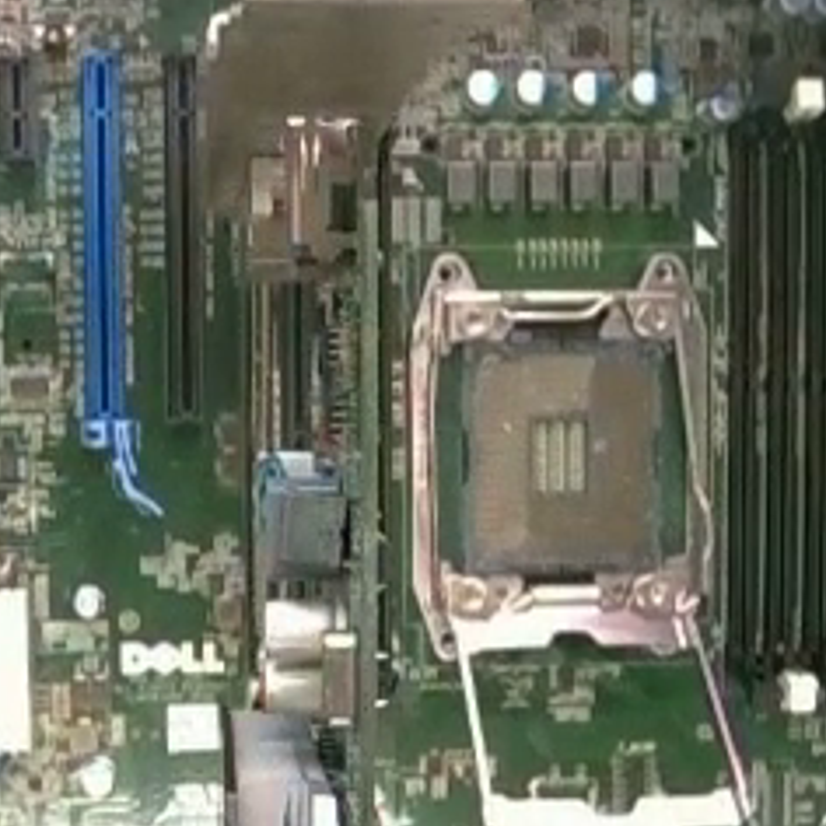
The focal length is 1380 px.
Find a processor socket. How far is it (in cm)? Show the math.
Pixel: (561, 509)
Edge pixels: (557, 293), (564, 636)
Span in the image = √((564 - 557)² + (636 - 293)²) = 343 px
Actual span ≈ 8.6 cm
Distance from the camera = focal length × actual span / span in the image = 1380 × 8.6 / 343 = 34.6 cm
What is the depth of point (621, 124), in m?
0.35
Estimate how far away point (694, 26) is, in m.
0.35
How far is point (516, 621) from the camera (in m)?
0.35
